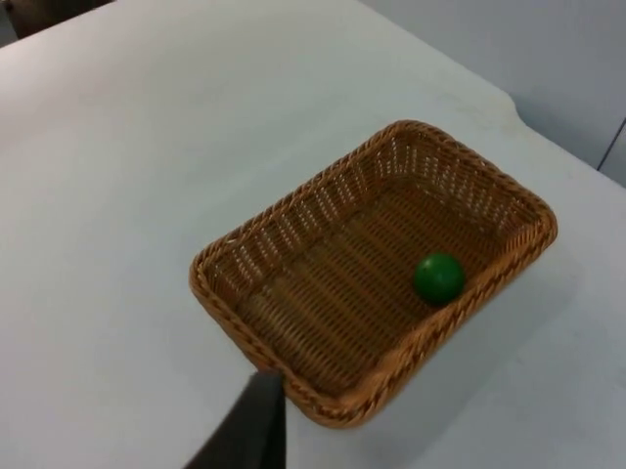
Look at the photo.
the green ball width (inches) = 1.8
the basket width across (inches) = 7.5
